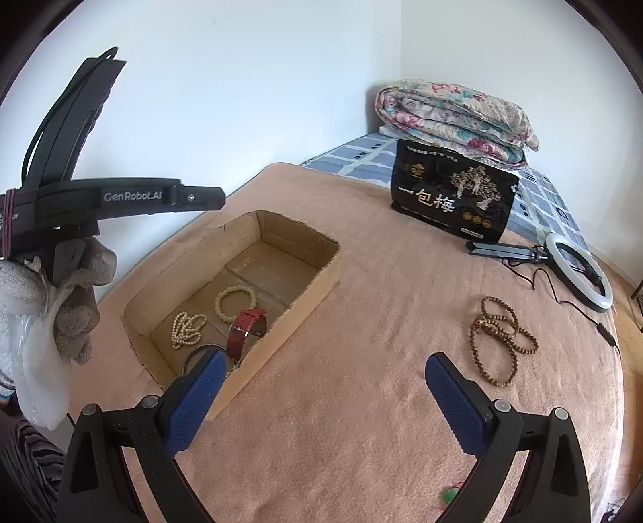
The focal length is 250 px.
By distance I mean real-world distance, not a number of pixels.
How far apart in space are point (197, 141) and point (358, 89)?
2.532 ft

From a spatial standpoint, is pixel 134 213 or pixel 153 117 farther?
pixel 153 117

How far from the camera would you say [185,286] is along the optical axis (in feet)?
1.032

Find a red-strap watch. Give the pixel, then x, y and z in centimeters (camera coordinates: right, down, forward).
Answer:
(243,332), at (-7.7, 5.1, 22.6)

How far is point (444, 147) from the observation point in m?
0.888

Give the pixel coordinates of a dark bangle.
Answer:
(197, 356)

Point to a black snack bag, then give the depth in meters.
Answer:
[452, 191], 0.388 meters

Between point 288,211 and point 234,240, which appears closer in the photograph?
point 234,240

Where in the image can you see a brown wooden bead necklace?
[502, 338]

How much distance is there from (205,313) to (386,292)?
24.9 centimetres

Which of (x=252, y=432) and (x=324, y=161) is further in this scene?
(x=324, y=161)

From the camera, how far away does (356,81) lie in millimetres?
772

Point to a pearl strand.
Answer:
[186,328]

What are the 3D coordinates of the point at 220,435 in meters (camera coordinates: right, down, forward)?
(-0.108, 0.164, 0.204)

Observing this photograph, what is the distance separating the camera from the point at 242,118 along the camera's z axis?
0.473 metres

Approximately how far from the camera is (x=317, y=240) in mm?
330

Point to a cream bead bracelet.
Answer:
[236,303]

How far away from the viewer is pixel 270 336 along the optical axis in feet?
0.763

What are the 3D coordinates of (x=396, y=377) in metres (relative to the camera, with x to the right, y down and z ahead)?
(0.080, 0.108, 0.249)

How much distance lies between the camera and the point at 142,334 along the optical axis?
0.266m

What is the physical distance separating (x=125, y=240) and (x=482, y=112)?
3.996 feet

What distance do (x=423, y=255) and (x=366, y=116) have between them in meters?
0.934

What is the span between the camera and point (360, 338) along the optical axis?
0.939 ft
